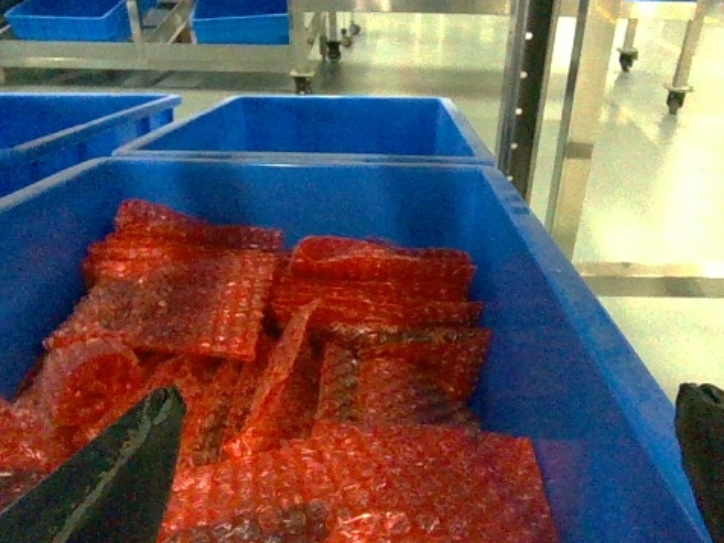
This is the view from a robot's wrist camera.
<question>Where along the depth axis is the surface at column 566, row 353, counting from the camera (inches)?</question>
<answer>Roughly 9.8 inches.</answer>
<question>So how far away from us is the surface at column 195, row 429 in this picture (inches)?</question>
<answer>12.5 inches, roughly.</answer>
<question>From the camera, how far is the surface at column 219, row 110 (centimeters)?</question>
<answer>Approximately 84.6 centimeters.</answer>
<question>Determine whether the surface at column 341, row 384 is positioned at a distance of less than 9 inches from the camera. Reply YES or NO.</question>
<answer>NO</answer>
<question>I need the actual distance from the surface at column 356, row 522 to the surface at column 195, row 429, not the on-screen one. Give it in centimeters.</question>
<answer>Straight line: 12.4 centimeters.</answer>
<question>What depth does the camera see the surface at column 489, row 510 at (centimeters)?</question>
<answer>I'd say 23.4 centimeters.</answer>
